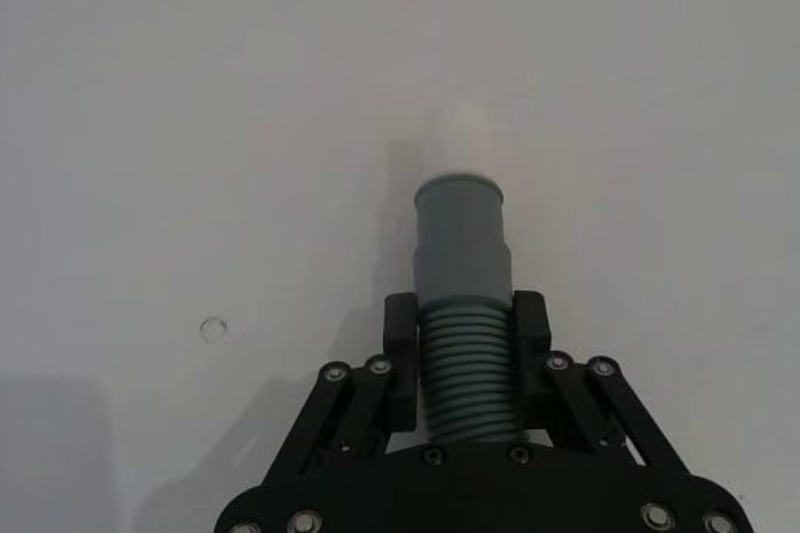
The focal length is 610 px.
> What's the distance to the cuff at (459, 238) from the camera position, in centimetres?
17.2
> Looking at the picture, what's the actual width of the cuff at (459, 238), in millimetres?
25
